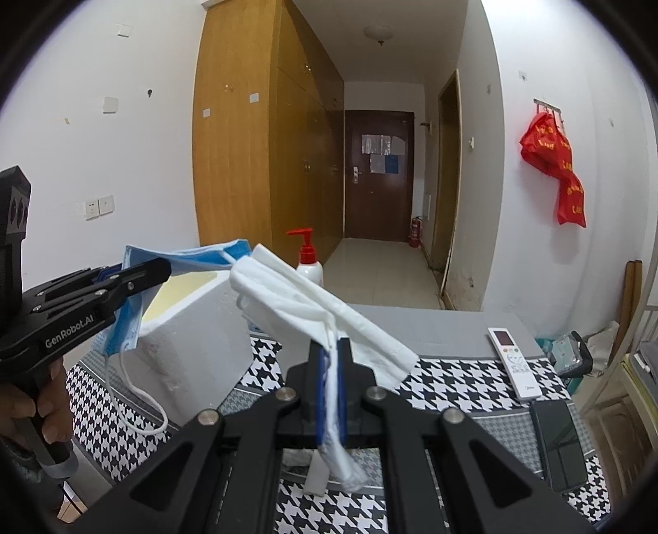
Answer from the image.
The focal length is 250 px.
**Next: the spot at <281, 65> or the spot at <524, 364>, which is closer to the camera?**
The spot at <524, 364>.

**I'm trying to tell which is farther from the camera, the spot at <164, 135> or the spot at <209, 129>.**
The spot at <209, 129>.

**What's the depth to the spot at <242, 304>?**
0.139 m.

**Estimate the camera's range to the spot at <309, 433>.**
0.065 m.

